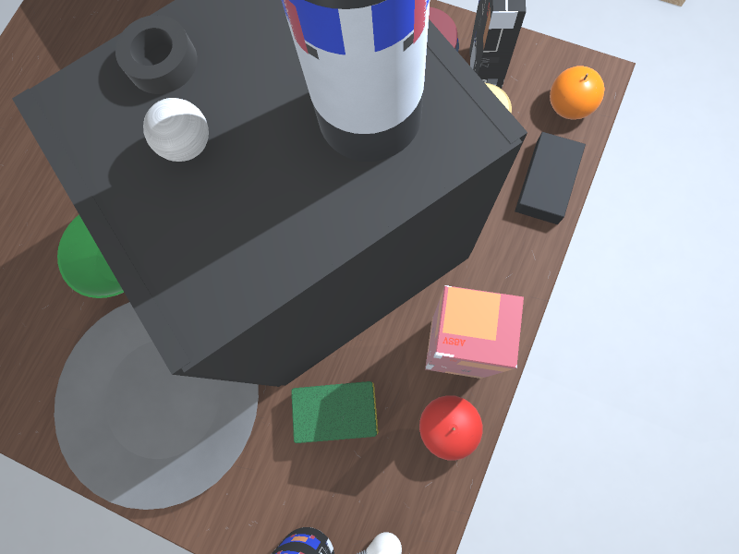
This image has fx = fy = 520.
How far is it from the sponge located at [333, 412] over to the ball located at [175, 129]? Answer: 36.8 cm
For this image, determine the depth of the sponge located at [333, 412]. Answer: 59.9 cm
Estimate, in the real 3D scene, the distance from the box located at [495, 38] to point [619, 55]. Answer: 141.8 cm
